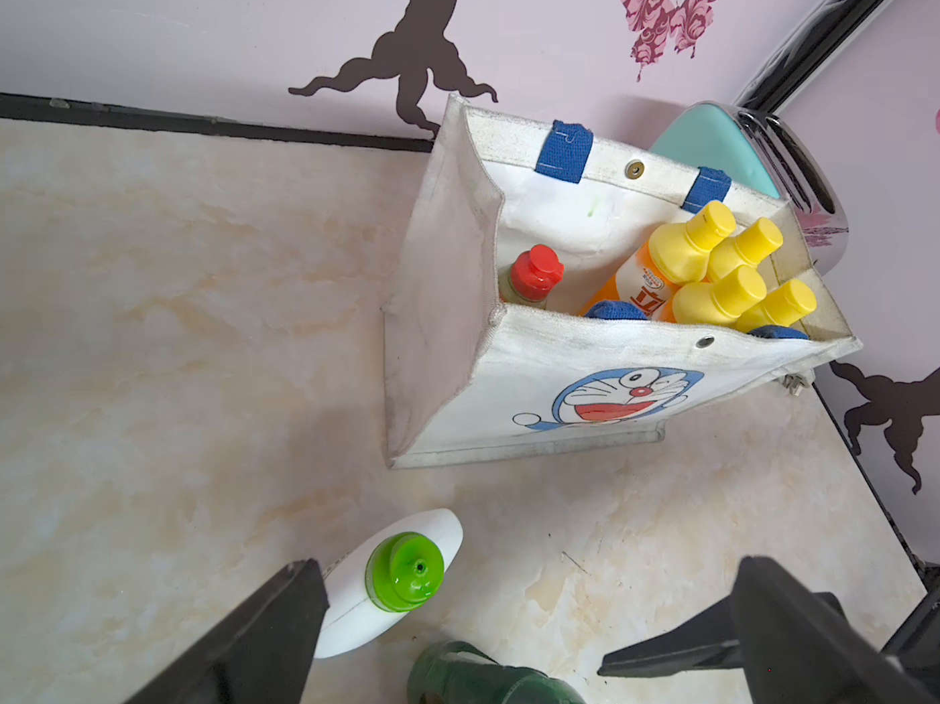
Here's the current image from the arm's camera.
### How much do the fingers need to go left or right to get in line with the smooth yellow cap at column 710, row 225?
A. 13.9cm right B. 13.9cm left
A.

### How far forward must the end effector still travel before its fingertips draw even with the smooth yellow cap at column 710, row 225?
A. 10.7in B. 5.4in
A.

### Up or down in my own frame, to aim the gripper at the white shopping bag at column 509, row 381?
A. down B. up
A.

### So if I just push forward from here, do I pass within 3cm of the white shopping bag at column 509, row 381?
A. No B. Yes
A.

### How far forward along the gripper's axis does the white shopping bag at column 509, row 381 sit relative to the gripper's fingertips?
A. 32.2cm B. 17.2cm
B.

